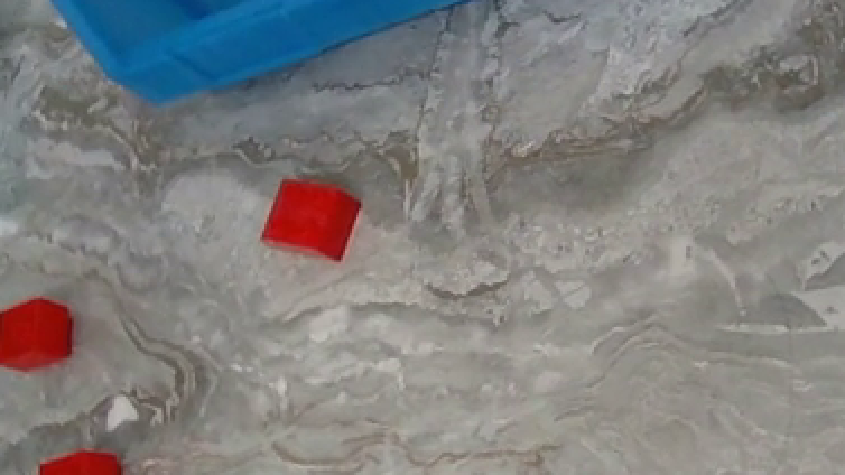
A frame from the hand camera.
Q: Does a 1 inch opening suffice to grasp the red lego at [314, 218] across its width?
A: no
